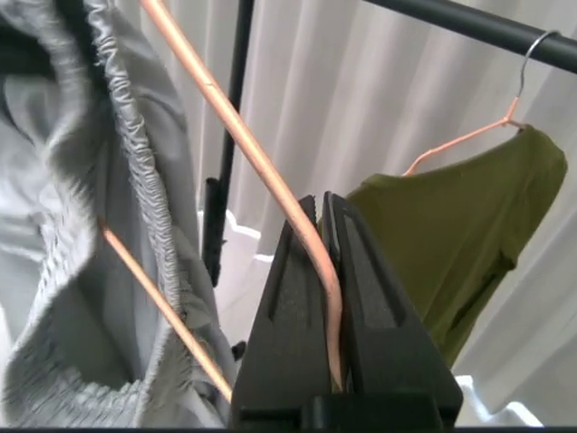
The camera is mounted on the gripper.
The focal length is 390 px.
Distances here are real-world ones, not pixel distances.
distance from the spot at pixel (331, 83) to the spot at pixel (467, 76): 0.4 m
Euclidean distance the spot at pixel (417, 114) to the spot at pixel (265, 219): 0.8 m
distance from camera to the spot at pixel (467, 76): 1.0 m
